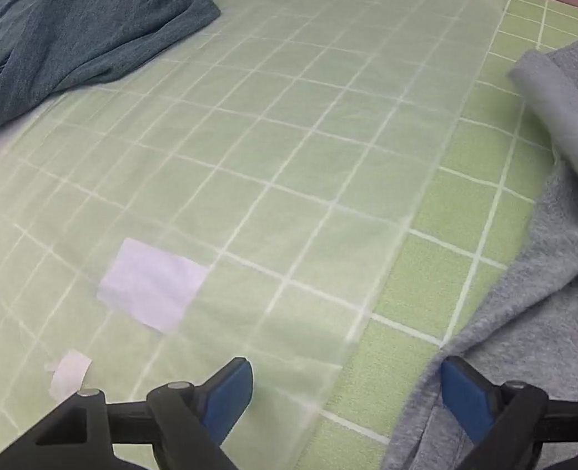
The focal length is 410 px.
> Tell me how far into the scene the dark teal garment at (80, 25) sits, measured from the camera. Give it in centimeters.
About 37.1 cm
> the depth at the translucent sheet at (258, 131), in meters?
About 0.255 m
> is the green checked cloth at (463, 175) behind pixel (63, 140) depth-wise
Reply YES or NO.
NO
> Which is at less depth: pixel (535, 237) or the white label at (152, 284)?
Pixel (535, 237)
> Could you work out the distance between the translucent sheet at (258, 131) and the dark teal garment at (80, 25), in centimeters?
About 29.3 cm
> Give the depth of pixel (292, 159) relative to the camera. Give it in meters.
About 0.235 m
